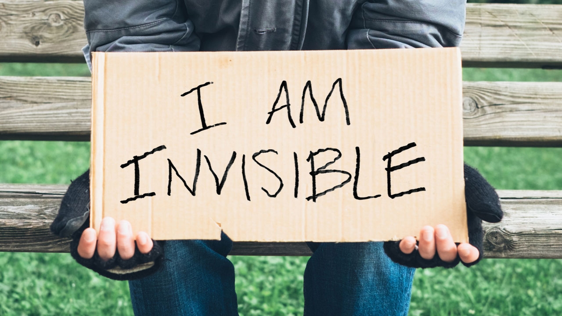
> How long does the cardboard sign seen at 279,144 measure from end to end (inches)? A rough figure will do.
17 inches.
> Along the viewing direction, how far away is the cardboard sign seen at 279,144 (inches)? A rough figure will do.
37 inches.
